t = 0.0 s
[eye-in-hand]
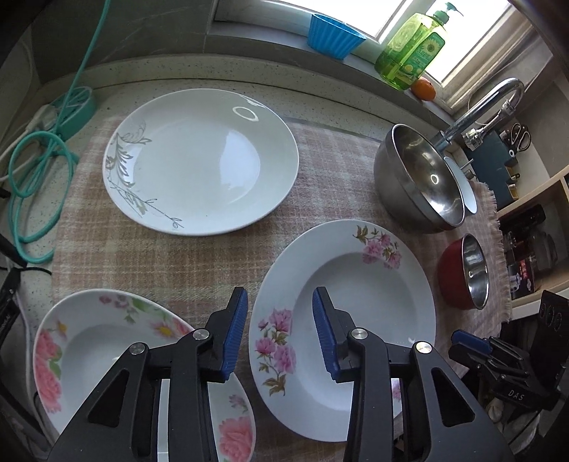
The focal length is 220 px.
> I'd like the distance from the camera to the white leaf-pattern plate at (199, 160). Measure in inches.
~7.6 inches
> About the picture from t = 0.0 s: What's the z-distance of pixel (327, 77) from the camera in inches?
~12.6 inches
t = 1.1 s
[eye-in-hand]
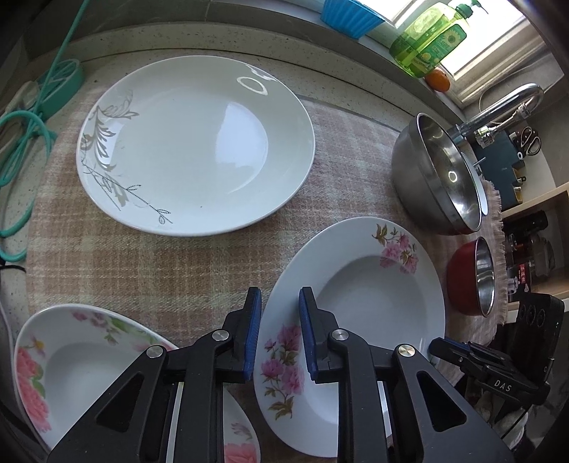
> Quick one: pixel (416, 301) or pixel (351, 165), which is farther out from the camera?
pixel (351, 165)
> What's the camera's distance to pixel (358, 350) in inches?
~2.7 inches
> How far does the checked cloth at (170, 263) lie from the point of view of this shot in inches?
~4.9 inches
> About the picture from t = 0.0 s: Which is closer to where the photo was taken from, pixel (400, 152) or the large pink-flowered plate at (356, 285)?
the large pink-flowered plate at (356, 285)
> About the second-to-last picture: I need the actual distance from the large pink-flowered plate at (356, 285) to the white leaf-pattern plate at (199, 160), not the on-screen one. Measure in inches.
~7.5 inches
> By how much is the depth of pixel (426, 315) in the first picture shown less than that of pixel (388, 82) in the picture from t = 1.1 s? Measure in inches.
4.8 inches
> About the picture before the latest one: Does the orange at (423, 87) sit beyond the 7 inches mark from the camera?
yes
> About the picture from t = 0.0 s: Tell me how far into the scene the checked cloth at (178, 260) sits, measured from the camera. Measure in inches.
~6.1 inches
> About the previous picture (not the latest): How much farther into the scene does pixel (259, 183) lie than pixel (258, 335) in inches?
~2.6 inches
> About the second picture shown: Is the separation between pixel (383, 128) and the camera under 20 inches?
yes
